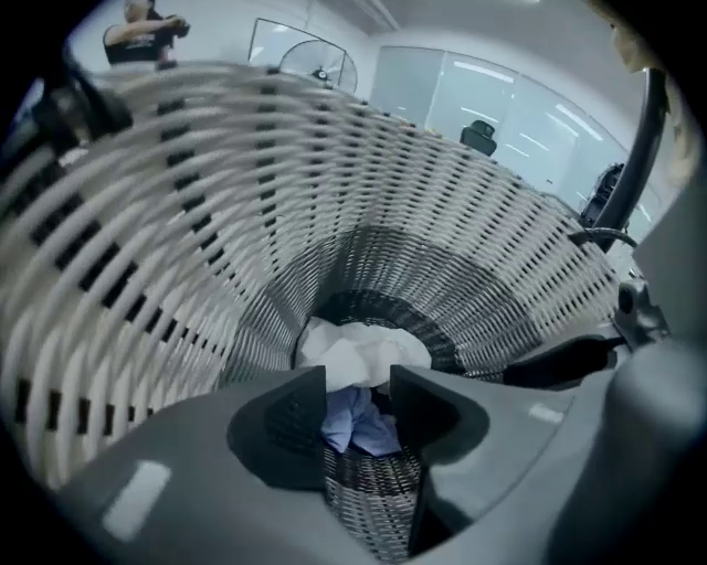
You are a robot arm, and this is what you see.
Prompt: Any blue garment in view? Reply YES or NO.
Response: YES

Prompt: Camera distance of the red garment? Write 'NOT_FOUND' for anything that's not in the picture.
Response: NOT_FOUND

